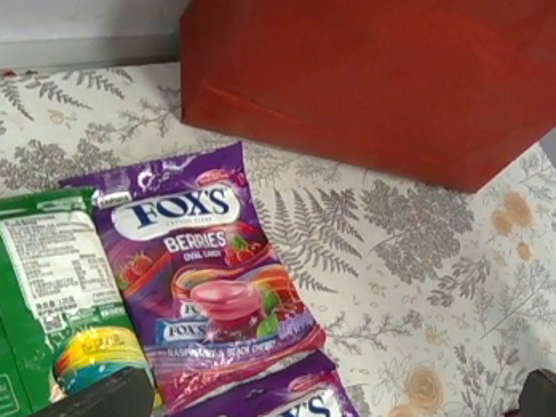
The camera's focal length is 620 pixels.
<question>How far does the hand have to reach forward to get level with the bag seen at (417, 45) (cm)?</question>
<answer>33.0 centimetres</answer>
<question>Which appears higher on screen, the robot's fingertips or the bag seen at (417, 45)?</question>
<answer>the bag seen at (417, 45)</answer>
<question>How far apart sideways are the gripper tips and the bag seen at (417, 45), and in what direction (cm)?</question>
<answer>right: 5.2 centimetres</answer>
